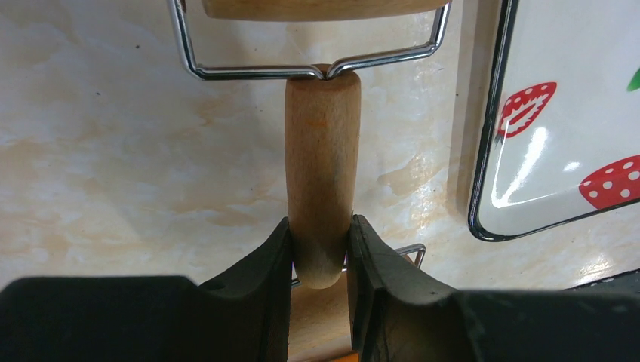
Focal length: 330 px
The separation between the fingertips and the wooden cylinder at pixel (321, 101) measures 7 cm.
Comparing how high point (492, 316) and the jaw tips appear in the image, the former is lower.
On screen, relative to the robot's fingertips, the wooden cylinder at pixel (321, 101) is higher.
